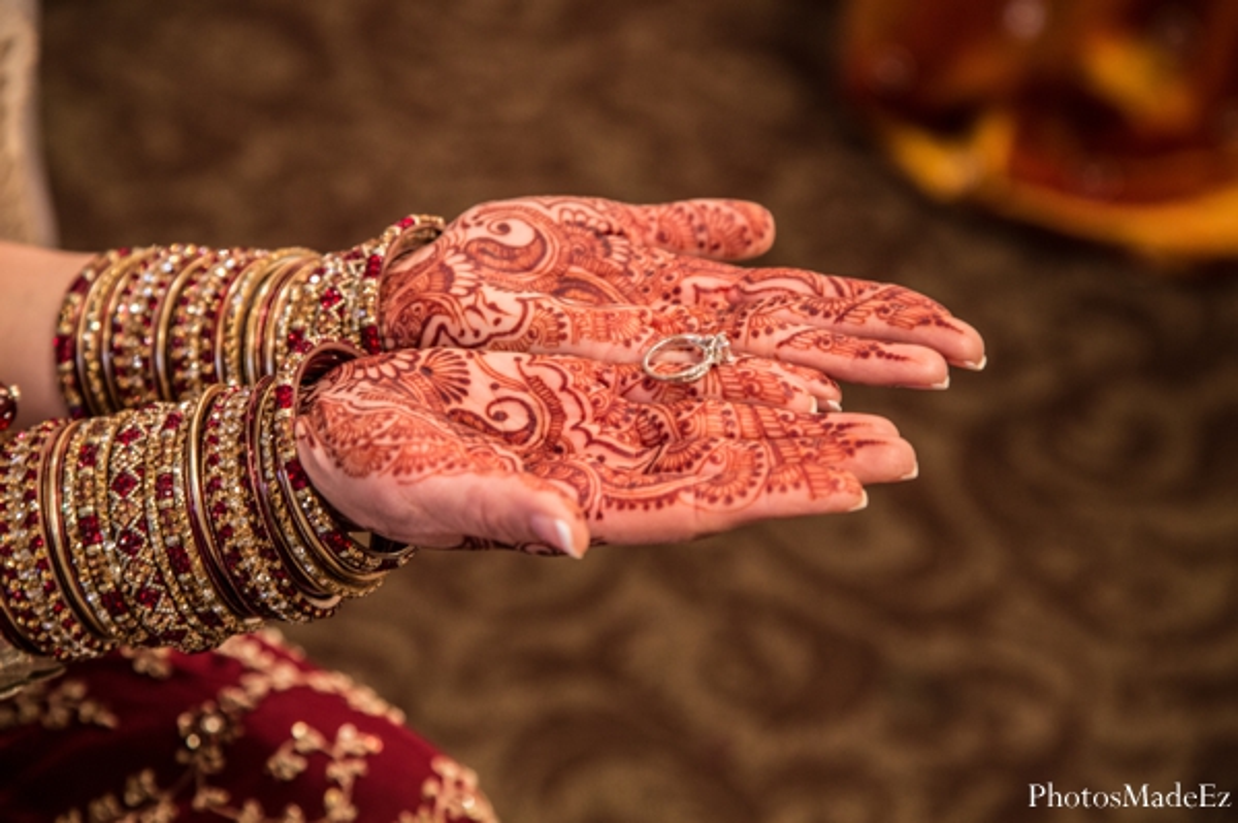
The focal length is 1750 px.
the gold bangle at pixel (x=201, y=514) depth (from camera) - 47.6 cm
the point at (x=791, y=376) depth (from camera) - 49.8 cm
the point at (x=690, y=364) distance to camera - 51.4 cm
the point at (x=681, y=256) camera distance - 55.2 cm
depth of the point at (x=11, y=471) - 48.8 cm
